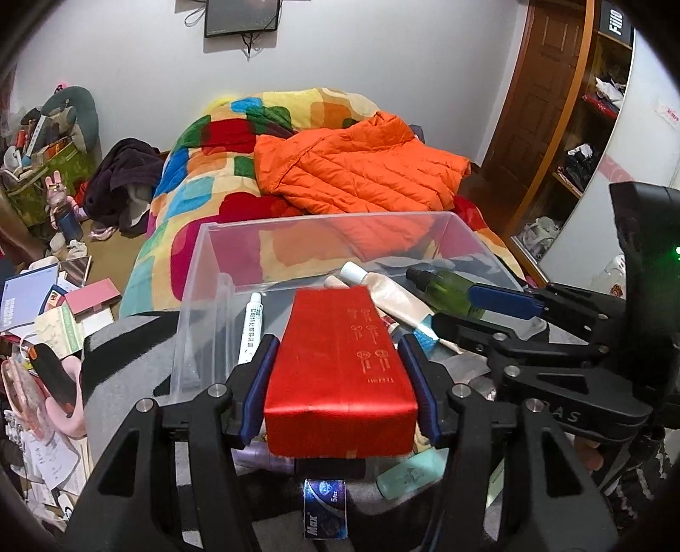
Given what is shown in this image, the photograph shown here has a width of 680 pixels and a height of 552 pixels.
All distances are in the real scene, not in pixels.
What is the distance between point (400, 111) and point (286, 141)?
4.835ft

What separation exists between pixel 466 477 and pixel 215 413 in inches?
2.72

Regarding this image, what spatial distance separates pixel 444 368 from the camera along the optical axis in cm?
8.7

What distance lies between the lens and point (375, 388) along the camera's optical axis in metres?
0.082

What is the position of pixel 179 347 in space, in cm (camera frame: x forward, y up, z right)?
(11.9, -4.0, -8.8)

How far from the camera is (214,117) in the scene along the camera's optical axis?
601mm

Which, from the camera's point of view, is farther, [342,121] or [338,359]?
[342,121]

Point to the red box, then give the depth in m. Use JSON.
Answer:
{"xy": [340, 370], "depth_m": 0.093}

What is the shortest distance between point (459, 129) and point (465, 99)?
0.291m

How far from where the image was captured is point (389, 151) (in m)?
0.585

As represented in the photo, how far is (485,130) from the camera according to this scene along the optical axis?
6.160ft

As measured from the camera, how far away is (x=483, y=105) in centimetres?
166.3

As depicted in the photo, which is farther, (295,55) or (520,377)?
(295,55)

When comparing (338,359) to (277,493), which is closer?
(338,359)

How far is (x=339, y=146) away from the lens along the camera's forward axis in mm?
518

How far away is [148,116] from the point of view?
1.029 metres

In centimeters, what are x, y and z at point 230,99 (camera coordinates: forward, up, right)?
(119.9, 104.3, -65.1)

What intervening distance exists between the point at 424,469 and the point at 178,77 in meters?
1.785

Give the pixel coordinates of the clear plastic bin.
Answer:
[204, 272]
